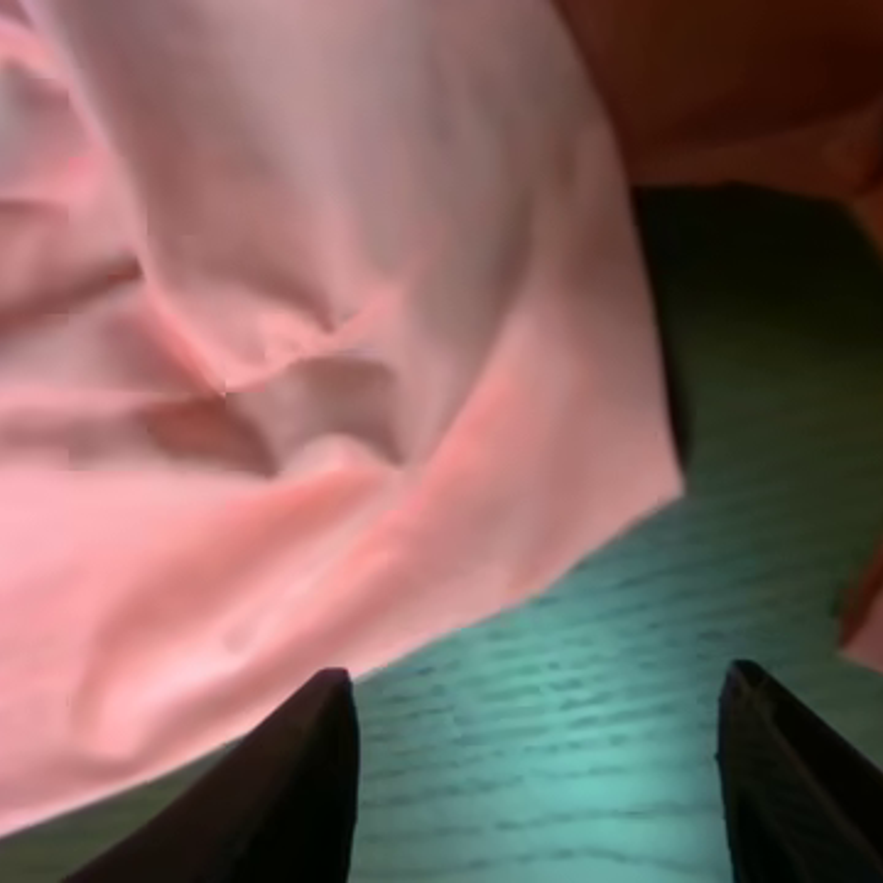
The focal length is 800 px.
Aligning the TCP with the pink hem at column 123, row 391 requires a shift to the left.
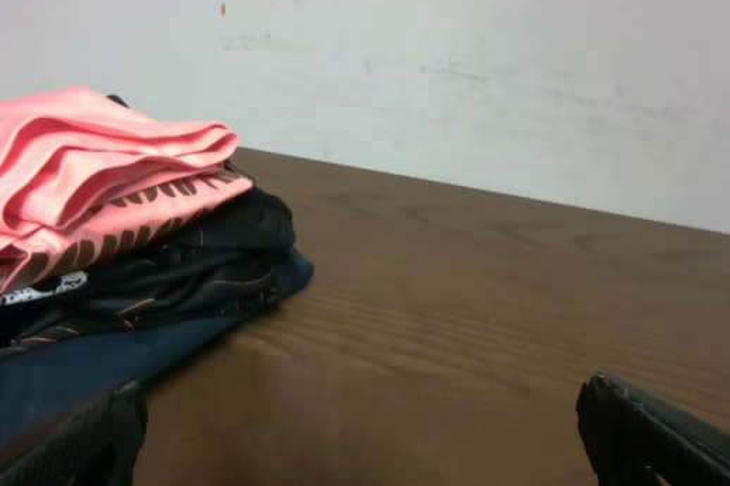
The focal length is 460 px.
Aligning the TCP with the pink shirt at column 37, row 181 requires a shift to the left.
